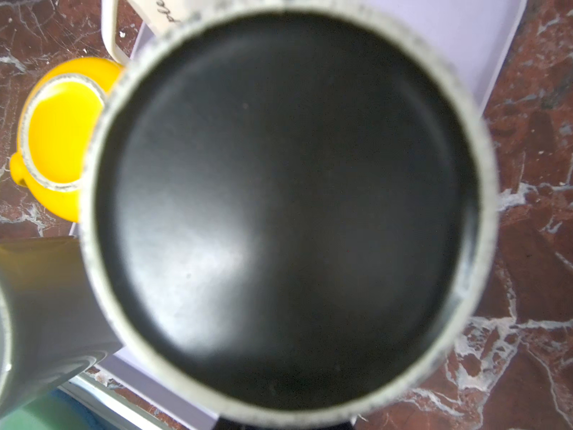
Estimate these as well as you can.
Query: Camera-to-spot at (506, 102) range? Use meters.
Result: Looks like 0.174 metres.
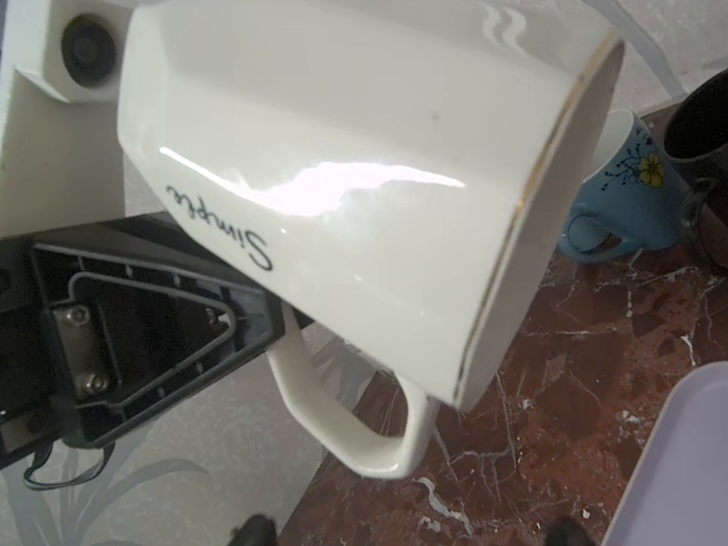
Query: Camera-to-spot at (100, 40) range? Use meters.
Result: Looks like 0.168 metres.
